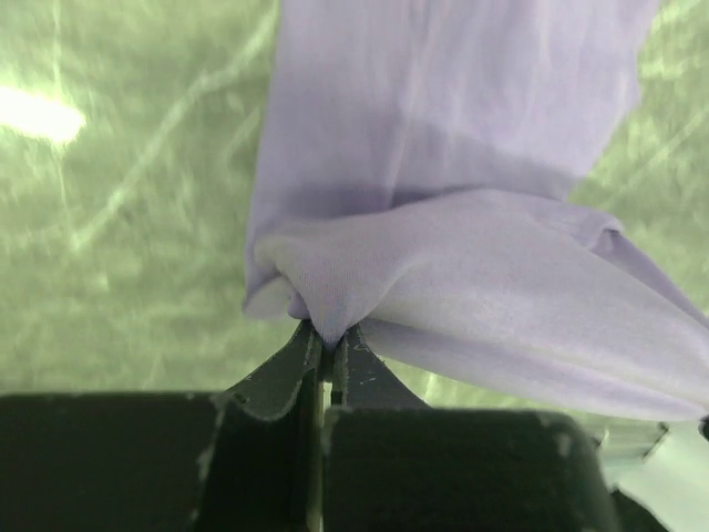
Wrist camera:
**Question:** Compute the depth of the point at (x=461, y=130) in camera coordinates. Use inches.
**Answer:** 10.4

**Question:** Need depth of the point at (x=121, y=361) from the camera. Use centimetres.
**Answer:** 26.1

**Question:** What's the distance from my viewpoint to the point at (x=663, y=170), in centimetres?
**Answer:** 36.1

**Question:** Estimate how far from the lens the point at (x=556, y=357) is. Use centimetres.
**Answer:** 20.3

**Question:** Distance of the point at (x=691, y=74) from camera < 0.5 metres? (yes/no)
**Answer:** yes

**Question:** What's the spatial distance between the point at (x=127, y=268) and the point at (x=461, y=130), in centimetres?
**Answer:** 20.9

